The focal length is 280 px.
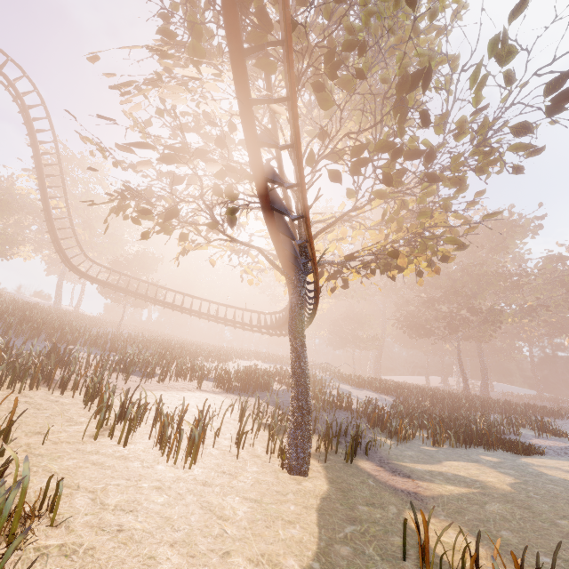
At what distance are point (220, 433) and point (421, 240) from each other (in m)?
11.0

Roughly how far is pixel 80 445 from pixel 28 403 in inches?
144

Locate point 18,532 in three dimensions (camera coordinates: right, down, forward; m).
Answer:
(-3.86, 3.59, 4.13)

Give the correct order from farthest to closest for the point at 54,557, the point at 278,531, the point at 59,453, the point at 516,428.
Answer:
the point at 516,428 → the point at 59,453 → the point at 278,531 → the point at 54,557

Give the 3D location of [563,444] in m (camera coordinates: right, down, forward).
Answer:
(16.70, 9.62, 17.05)

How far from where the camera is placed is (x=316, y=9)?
10719 millimetres

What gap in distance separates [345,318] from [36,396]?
47845mm

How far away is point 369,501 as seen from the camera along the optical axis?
7363 millimetres

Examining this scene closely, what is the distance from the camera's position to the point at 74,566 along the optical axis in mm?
4031

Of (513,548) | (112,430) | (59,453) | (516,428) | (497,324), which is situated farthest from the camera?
(497,324)

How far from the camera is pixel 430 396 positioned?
31.6 meters

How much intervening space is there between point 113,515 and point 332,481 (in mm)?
5598

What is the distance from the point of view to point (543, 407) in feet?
117

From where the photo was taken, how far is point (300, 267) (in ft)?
34.7

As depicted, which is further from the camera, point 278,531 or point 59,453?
point 59,453

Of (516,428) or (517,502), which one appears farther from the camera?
(516,428)

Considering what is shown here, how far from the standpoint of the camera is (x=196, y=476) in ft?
22.9

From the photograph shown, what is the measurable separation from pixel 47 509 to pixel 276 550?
3938 mm

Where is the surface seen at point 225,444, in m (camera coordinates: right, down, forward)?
(-1.92, 5.20, 9.22)

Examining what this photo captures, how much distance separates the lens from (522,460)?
12711 millimetres

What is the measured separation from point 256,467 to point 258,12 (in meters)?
11.1

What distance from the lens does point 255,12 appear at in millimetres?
5961

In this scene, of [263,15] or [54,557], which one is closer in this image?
[54,557]
